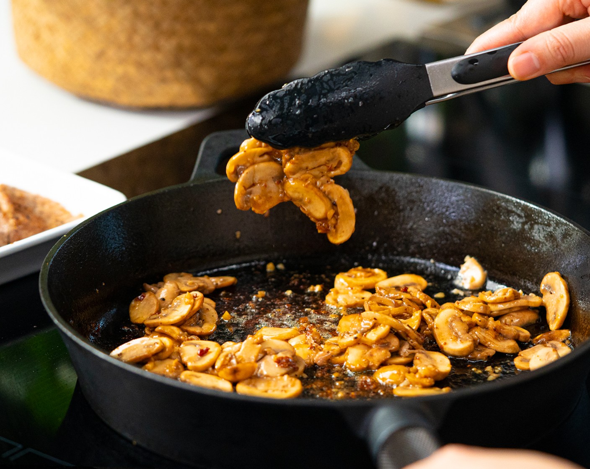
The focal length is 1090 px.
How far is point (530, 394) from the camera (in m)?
0.474
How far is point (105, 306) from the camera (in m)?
0.609
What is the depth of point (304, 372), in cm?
55.2
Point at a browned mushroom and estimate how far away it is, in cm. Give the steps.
Position in the image: (318, 161)
Endpoints: (283, 164), (351, 158)
Span in the image = sqrt((351 - 283)**2 + (164 - 158)**2) = 68 px
Real span ~ 3.7 cm
Distance from the camera = focal length * real span / span in the image = 1090 * 3.7 / 68 = 59.3 cm
